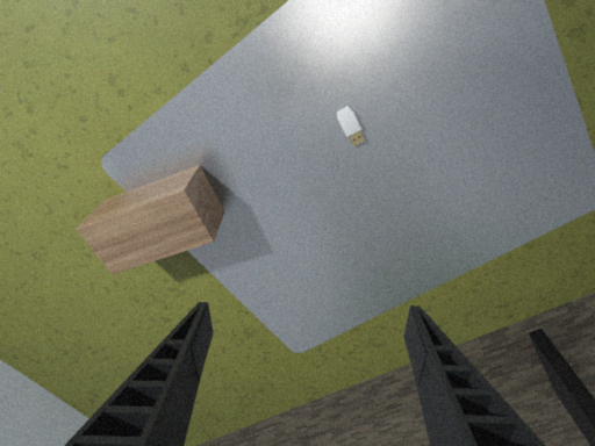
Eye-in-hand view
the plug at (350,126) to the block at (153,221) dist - 20.4 centimetres
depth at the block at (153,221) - 34.4 centimetres
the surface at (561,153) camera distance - 37.4 centimetres
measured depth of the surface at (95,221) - 34.5 centimetres
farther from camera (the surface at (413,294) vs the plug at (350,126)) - the surface at (413,294)
